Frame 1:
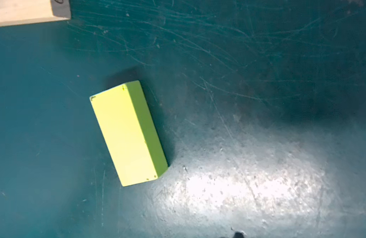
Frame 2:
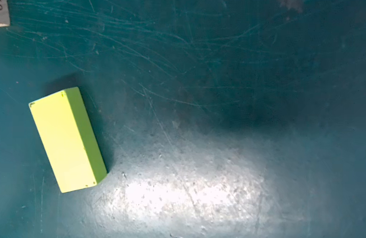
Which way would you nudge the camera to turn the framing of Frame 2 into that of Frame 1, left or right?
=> Left.
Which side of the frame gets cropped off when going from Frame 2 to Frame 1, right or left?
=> Right.
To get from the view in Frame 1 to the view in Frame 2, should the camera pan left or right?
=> Right.
